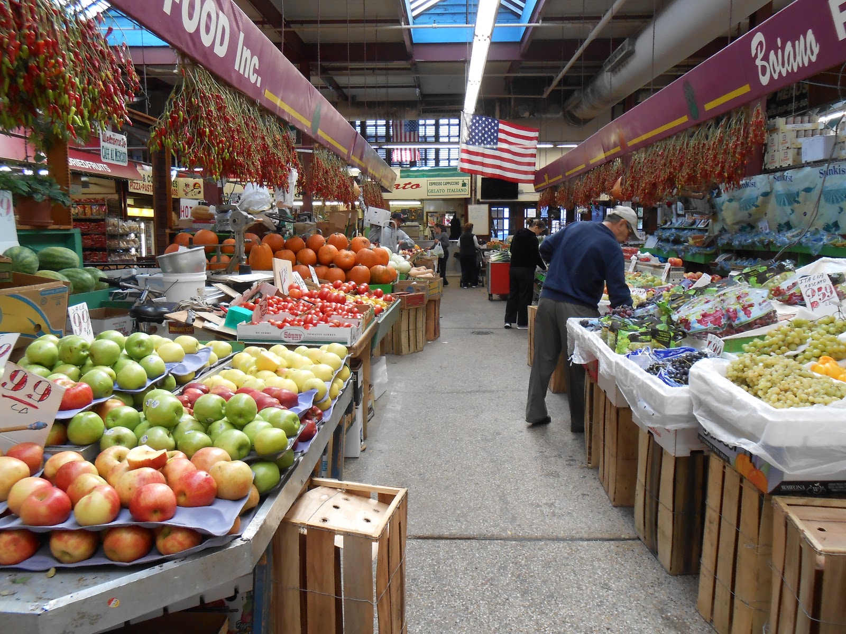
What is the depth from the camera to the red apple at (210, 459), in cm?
181.1
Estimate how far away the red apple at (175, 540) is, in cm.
152.0
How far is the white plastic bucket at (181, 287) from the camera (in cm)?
449.2
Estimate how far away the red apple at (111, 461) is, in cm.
178.9
